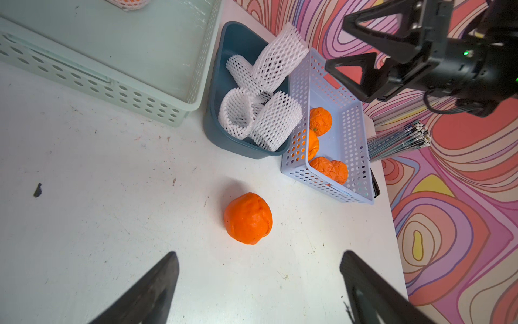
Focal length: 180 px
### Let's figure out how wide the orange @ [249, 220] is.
6.9 cm

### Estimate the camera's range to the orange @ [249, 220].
25.7 cm

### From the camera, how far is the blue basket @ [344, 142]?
58.7 cm

